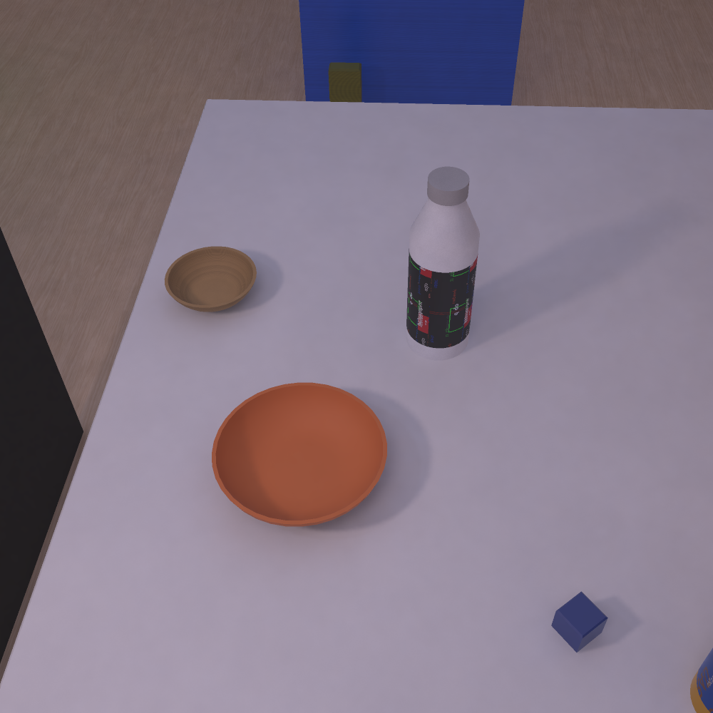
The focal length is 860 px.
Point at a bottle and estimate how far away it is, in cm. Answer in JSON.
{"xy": [442, 268], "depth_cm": 64.7}
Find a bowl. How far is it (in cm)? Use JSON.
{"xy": [210, 278], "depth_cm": 79.2}
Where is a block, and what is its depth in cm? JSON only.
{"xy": [579, 622], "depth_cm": 53.9}
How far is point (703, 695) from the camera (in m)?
0.509
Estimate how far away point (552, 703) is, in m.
0.527
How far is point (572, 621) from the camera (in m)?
0.539
